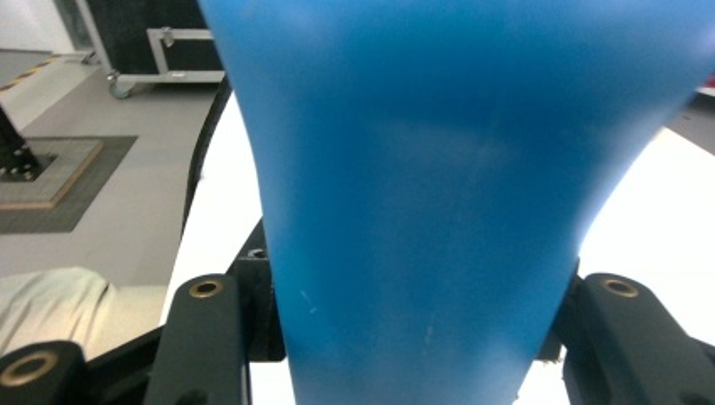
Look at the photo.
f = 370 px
Of the point at (675, 39) and the point at (208, 59), the lower depth value goes to the point at (675, 39).
Taking depth into account, the point at (208, 59) and the point at (675, 39) are 184.1 centimetres apart.
As the crow flies, the point at (440, 378) to the point at (499, 368) is 1.2 centimetres.
